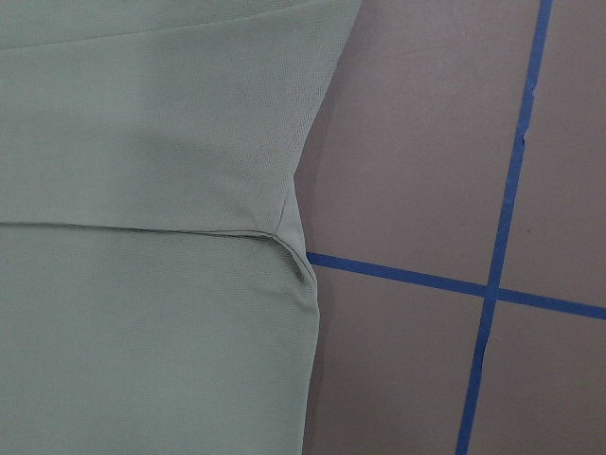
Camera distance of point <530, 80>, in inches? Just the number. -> 15
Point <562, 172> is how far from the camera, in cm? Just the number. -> 37
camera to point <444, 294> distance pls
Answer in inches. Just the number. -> 14
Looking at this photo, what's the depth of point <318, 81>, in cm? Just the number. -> 37
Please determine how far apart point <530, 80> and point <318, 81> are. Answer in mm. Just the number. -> 180
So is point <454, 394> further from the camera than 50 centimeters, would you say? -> Nope.
